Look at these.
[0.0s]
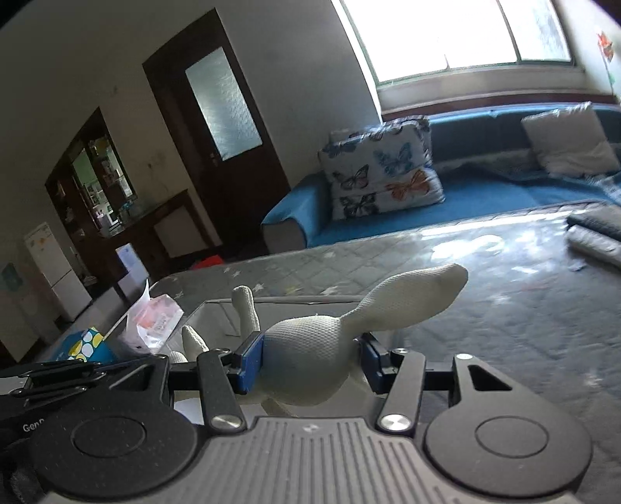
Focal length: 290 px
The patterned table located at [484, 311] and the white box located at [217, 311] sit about 0.35 m from each other.
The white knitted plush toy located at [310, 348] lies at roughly 0.12 m from the camera.
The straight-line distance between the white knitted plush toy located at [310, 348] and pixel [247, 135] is 2.48 m.
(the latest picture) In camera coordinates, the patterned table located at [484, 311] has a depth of 0.29 m.
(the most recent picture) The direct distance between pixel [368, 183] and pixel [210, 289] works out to 1.13 m.
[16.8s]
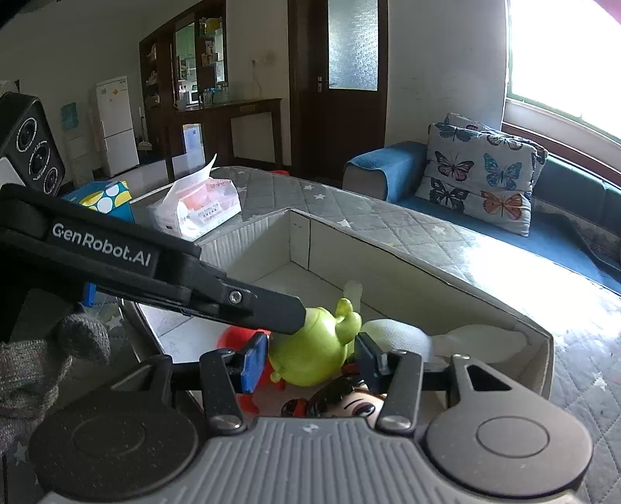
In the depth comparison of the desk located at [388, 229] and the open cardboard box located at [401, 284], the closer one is the open cardboard box.
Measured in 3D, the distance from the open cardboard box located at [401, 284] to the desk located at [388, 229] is 0.20 m.
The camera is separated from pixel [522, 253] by 0.36 m.
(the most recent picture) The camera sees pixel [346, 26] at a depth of 1.73 m.
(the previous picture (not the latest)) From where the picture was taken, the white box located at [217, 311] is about 0.40 m away.
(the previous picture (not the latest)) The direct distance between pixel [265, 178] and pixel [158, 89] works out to 1.29 m.
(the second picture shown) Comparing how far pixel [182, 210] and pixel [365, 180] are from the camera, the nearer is pixel [182, 210].
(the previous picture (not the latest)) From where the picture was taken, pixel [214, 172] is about 2.42 m away.
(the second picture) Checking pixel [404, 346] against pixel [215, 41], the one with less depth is pixel [404, 346].
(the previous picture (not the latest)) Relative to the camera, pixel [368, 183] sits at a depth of 1.47 m.
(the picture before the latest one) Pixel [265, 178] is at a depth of 2.25 m.
